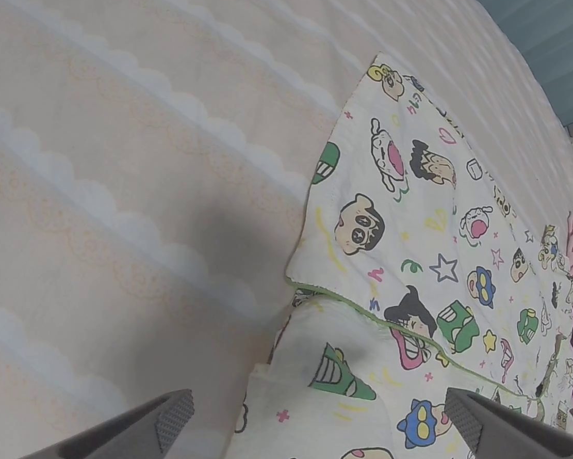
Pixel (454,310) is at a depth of 18.8 centimeters.
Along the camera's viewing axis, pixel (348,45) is 23.4 centimeters out.
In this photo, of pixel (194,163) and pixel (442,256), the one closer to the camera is pixel (194,163).
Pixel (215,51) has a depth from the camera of 17.5 centimeters.
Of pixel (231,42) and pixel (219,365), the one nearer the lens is pixel (219,365).
